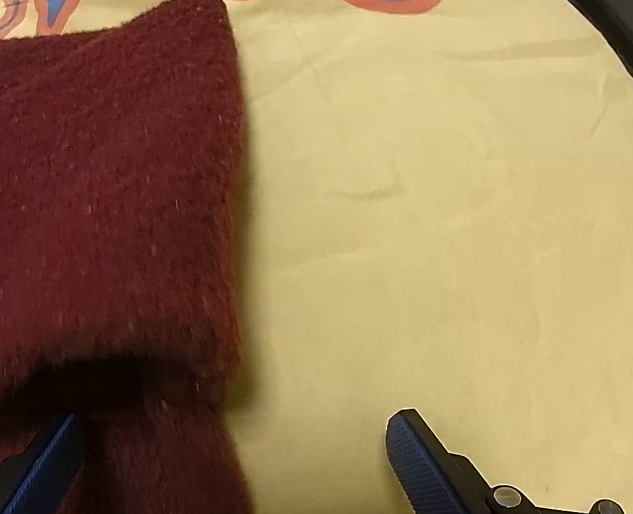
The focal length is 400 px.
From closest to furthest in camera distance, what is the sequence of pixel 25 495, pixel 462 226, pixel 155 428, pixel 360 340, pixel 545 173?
1. pixel 25 495
2. pixel 155 428
3. pixel 360 340
4. pixel 462 226
5. pixel 545 173

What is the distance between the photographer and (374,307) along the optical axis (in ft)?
0.451

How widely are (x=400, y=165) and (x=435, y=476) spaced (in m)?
0.117

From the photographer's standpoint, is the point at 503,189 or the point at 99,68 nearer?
the point at 99,68

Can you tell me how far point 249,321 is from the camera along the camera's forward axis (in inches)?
5.09

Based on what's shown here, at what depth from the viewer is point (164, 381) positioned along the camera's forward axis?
0.110 metres

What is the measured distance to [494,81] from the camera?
7.59 inches

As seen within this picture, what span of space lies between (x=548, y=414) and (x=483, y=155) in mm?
113

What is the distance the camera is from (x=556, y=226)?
0.542 ft

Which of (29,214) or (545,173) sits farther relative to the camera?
(545,173)

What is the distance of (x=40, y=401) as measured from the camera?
100mm

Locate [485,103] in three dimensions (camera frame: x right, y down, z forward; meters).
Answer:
(0.089, -0.079, 0.184)

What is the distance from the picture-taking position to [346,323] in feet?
0.440

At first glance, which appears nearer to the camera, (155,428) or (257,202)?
(155,428)

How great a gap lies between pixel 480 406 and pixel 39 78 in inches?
8.90

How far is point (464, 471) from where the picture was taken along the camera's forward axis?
0.266 ft

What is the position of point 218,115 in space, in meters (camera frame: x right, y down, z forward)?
(-0.033, -0.051, 0.134)

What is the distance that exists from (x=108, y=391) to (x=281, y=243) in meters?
0.076

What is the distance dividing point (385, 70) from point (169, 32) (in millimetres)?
100

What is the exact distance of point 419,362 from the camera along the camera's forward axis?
13.3 cm

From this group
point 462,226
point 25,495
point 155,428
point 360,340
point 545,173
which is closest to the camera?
point 25,495

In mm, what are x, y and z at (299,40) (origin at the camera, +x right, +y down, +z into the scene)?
(-4, -107, 179)
